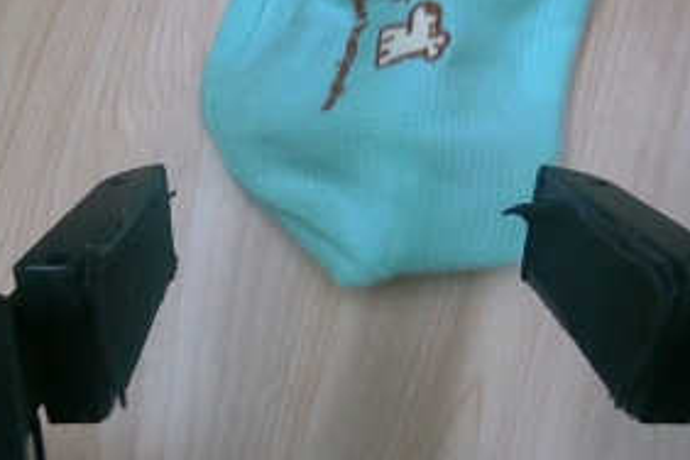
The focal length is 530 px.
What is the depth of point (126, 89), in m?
0.218
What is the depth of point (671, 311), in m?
0.069
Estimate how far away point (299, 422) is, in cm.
18.1
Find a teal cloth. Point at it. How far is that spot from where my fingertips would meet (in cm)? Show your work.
Where the fingertips would meet: pixel (358, 217), depth ≈ 11.2 cm
Teal cloth: pixel (387, 77), depth ≈ 16.5 cm
Ahead = object depth − fingertip depth = 16.5 − 11.2 = 5.3 cm
Right of the fingertips ≈ 1.4 cm
Down from the fingertips ≈ -4.3 cm
Distance = √(ahead² + right² + down²) = √(5.3² + 1.4² + (-4.3)²) = 7.0 cm
